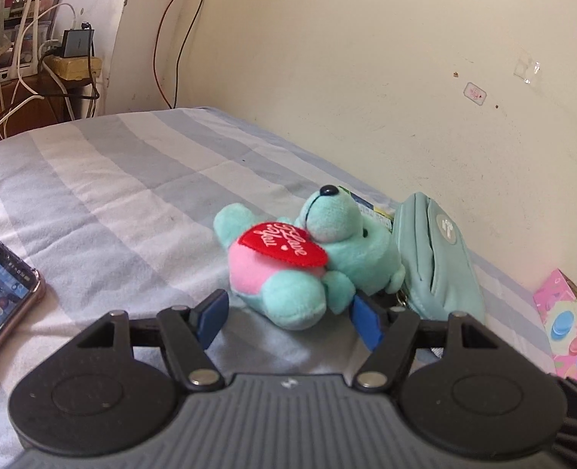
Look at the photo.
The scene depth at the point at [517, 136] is 308 millimeters.
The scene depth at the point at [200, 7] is 422 millimeters.
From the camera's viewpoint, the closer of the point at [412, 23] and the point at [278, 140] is the point at [412, 23].
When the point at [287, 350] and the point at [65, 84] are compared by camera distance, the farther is the point at [65, 84].
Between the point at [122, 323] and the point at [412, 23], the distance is 477 millimeters.
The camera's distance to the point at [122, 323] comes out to 79 millimeters.
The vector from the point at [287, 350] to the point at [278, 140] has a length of 378 millimeters.
